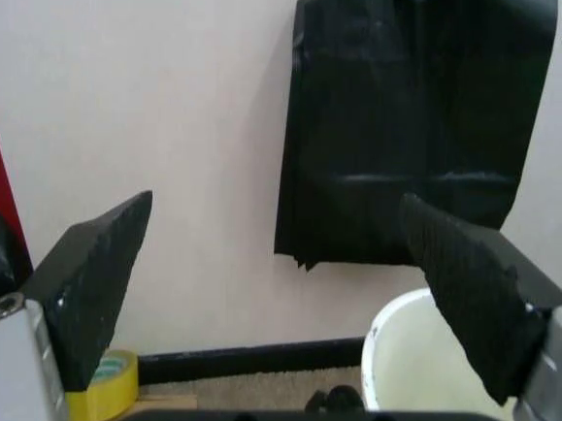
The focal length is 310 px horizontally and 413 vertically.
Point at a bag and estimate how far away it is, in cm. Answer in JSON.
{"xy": [417, 133], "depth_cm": 43.3}
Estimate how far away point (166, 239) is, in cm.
53.8
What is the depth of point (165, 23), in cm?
43.4
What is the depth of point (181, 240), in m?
0.54
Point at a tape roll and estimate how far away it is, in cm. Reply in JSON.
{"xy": [106, 387], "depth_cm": 49.9}
